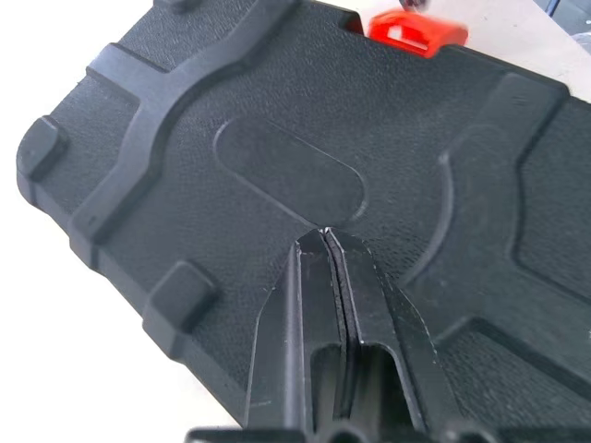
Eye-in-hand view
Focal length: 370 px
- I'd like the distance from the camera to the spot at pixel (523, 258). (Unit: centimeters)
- Approx. 9.0cm.
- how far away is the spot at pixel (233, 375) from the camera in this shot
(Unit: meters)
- Approx. 0.101m.
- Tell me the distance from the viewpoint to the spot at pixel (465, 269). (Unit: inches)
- Approx. 3.6in.
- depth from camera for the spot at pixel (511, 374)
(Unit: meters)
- Approx. 0.084m.
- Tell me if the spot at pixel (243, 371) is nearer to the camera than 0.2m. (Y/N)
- Y.
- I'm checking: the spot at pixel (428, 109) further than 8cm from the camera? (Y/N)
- Y.
